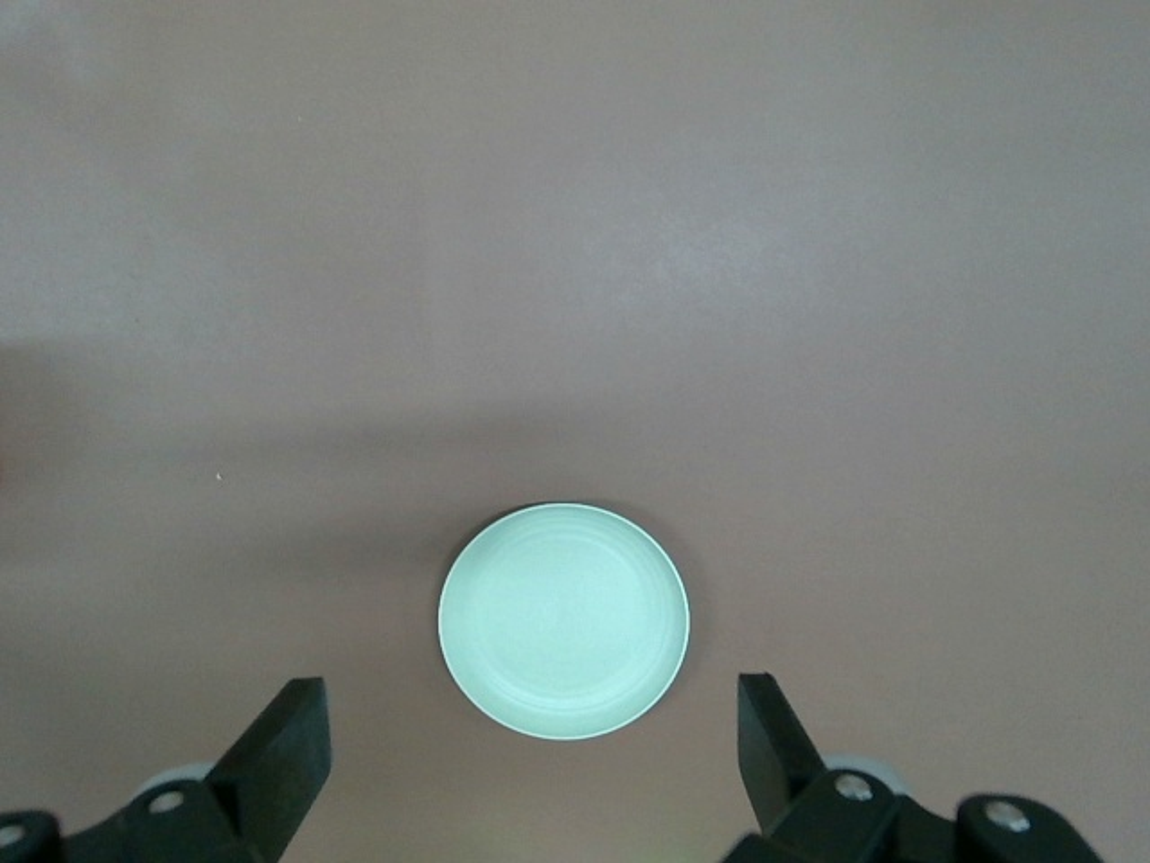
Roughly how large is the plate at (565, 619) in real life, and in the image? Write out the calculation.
Real size ≈ 22.4 cm
Edge pixels: (477, 535), (649, 707)
Size in the image = √((649 − 477)² + (707 − 535)²) = 243 px
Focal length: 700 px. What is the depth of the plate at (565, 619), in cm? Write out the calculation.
Depth = focal length × real size ÷ size in the image = 700 × 22.4 ÷ 243 = 64.5 cm
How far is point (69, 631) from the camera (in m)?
0.651
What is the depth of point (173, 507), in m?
0.631
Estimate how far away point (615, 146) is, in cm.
57.4
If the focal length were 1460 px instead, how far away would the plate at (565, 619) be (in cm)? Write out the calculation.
Depth = focal length × real size ÷ size in the image = 1460 × 22.4 ÷ 243 = 134.6 cm
